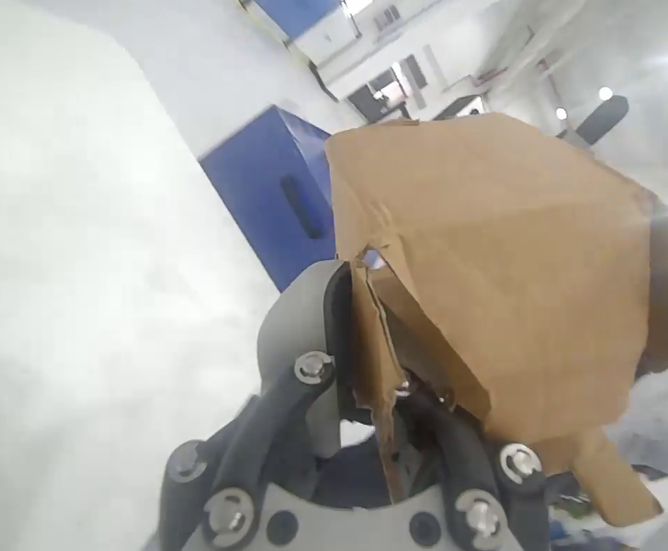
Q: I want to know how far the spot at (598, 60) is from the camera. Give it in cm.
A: Approximately 516.8 cm.
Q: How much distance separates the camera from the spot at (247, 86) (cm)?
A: That's 317.2 cm.
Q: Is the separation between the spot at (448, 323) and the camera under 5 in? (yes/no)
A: yes
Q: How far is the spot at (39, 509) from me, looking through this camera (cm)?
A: It's 23.0 cm away.
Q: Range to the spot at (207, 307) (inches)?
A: Looks like 19.1 in.
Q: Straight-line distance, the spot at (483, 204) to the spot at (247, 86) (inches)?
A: Close to 142.4 in.
